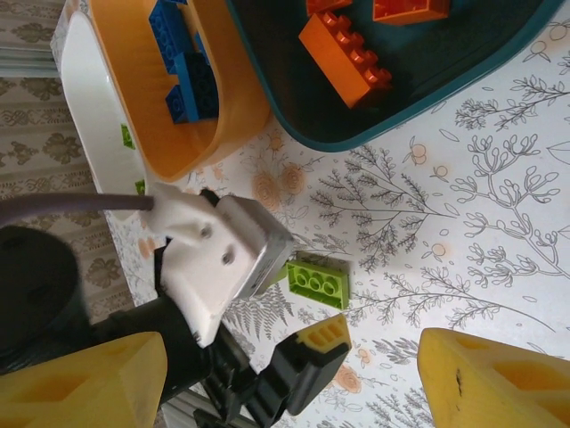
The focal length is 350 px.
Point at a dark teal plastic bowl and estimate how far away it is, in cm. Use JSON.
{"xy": [434, 58], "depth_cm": 20.7}
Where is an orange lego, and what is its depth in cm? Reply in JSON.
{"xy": [349, 67], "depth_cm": 21.2}
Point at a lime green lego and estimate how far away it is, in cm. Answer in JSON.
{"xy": [321, 284], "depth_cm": 31.4}
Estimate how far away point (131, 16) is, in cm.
38.0
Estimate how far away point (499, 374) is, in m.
0.067
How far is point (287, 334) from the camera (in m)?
0.385
